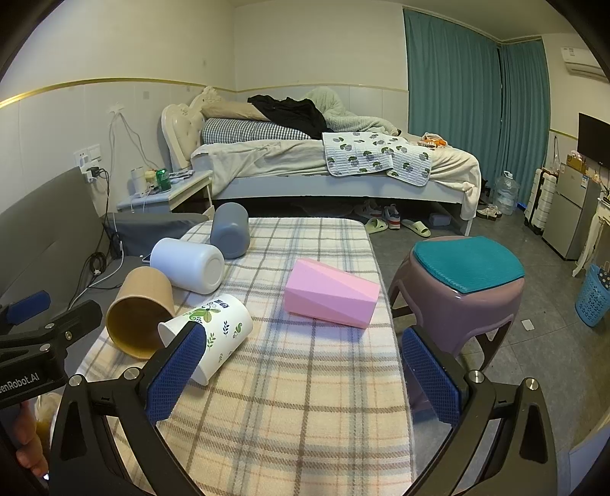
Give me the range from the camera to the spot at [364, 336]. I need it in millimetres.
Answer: 247
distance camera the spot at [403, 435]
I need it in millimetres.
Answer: 145
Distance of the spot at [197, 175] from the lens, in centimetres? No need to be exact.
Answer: 121
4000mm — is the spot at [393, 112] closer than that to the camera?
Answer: yes
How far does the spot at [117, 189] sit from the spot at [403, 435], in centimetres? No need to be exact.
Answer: 143
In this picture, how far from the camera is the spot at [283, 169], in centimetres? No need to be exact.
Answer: 136
